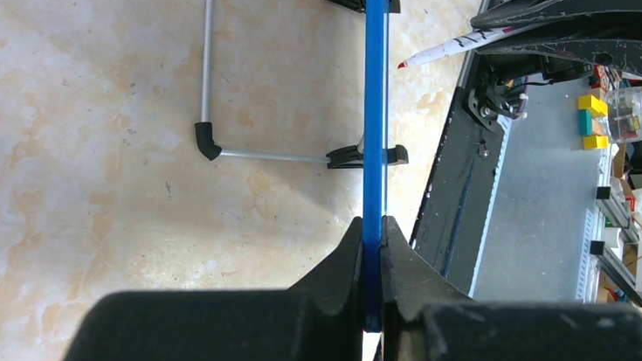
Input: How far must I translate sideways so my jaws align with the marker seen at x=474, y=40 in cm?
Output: Relative to the jaws, the side-to-side position of the marker seen at x=474, y=40 is 6.5 cm to the right.
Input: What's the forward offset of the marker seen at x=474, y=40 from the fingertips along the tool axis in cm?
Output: Moving straight along its axis, the tool tip reaches the level of the marker seen at x=474, y=40 after 14.3 cm.
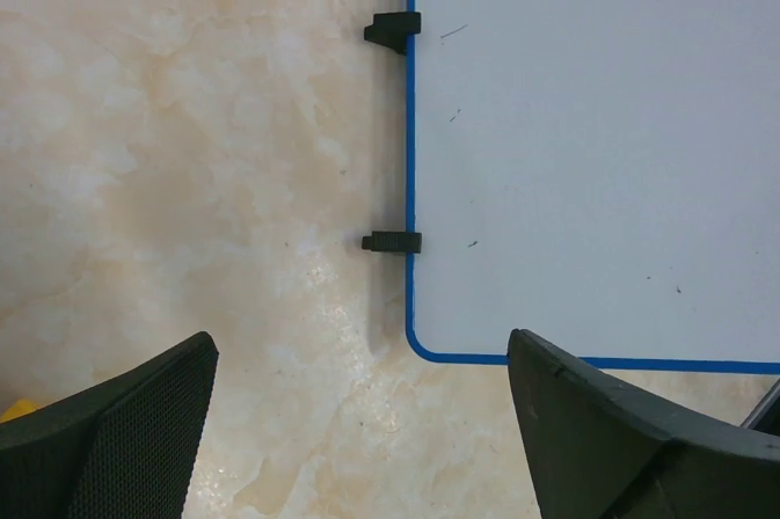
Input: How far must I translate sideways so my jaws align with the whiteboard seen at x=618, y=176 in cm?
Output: Relative to the jaws, the side-to-side position of the whiteboard seen at x=618, y=176 is 14.1 cm to the right.
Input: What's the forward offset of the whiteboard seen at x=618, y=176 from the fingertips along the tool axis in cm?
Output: Moving straight along its axis, the tool tip reaches the level of the whiteboard seen at x=618, y=176 after 13.9 cm.
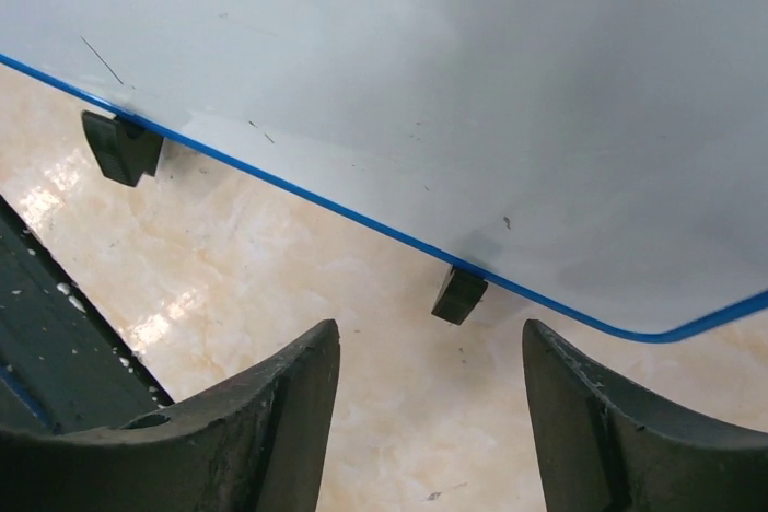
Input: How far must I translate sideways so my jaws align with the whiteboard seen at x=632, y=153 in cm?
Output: Relative to the jaws, the side-to-side position of the whiteboard seen at x=632, y=153 is 4.3 cm to the right.
